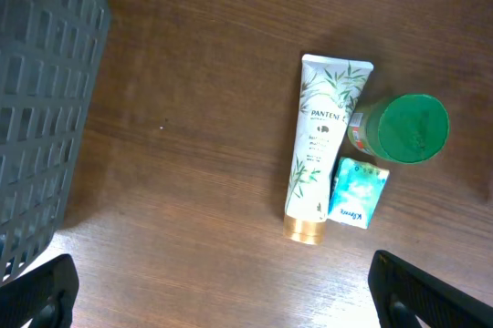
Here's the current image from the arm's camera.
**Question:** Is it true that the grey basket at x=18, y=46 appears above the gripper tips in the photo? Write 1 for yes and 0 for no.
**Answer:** 1

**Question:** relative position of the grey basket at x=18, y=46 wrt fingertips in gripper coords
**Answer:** 5.4 inches to the left, 2.2 inches up, 5.5 inches forward

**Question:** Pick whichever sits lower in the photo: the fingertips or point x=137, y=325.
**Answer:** point x=137, y=325

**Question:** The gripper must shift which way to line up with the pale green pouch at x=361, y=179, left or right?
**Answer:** right

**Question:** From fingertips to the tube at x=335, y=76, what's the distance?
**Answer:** 11.5 inches

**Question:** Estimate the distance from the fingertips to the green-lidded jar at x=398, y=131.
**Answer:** 9.8 inches

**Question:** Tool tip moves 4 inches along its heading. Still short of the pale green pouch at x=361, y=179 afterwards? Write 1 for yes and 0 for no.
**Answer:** 1

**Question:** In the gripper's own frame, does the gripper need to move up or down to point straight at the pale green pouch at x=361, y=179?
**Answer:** down

